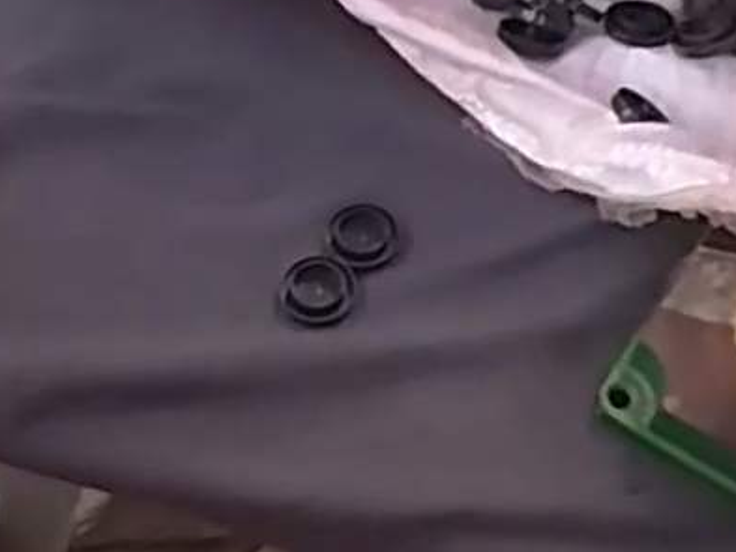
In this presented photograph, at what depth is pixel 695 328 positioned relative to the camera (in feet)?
1.609

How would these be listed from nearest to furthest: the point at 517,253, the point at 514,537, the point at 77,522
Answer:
the point at 514,537 → the point at 517,253 → the point at 77,522

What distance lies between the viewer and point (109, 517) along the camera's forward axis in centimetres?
97.2

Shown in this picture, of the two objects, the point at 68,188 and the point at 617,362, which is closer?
the point at 617,362

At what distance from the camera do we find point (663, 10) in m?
0.600

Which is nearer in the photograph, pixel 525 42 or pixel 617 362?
pixel 617 362

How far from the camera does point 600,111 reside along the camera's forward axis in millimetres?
562

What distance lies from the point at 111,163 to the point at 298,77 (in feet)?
0.331

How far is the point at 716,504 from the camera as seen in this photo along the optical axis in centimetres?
48.7

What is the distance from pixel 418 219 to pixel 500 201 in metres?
0.039

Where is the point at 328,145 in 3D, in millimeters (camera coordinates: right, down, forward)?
(-19, -63, 576)

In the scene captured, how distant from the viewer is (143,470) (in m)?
0.498

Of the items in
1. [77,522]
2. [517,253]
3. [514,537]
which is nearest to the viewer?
[514,537]

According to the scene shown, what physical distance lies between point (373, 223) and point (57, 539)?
53.7cm

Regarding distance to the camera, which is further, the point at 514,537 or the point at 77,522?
the point at 77,522

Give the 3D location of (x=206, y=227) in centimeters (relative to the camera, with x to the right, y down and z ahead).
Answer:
(-7.5, -2.3, 55.7)

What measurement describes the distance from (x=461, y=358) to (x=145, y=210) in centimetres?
16.6

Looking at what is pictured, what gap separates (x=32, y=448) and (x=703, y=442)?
274 mm

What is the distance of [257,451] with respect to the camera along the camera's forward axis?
1.622 ft

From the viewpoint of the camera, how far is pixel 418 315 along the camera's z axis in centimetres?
52.7

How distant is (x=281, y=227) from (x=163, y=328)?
0.074 meters

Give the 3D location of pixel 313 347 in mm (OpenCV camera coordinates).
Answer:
(-23, 31, 519)

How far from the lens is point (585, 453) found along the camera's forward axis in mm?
492
